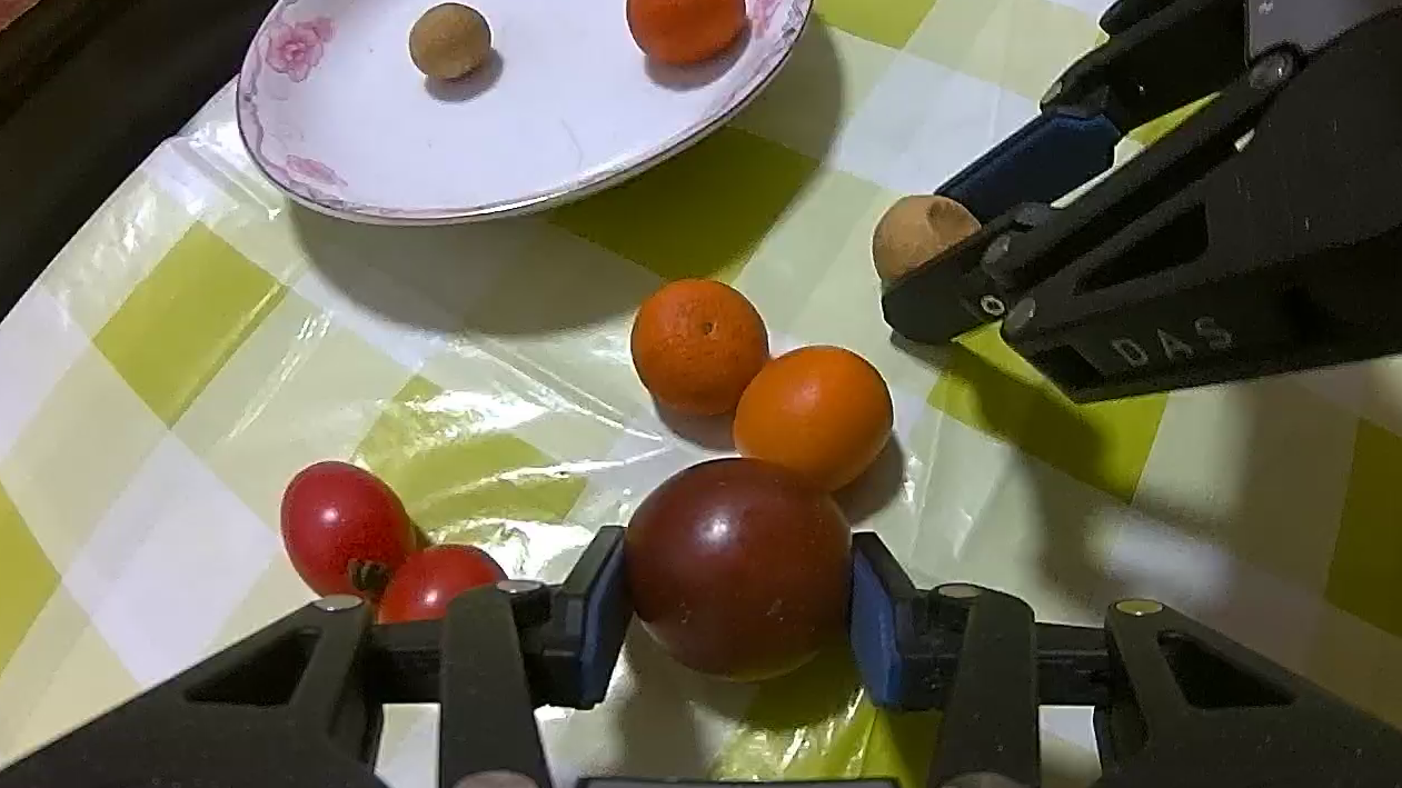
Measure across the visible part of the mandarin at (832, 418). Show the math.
Actual size ≈ 3.2 cm
Opposite edges: (749, 383), (887, 441)
Apparent size = √((887 - 749)² + (441 - 383)²) = 150 px
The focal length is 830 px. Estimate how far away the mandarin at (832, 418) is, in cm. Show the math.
Depth = focal length · actual size / apparent size = 830 · 3.2 / 150 = 17.7 cm
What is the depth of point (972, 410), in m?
0.191
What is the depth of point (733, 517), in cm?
13.5
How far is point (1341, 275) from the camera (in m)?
0.073
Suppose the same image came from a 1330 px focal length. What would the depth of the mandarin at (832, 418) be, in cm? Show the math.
Depth = focal length · actual size / apparent size = 1330 · 3.2 / 150 = 28.4 cm
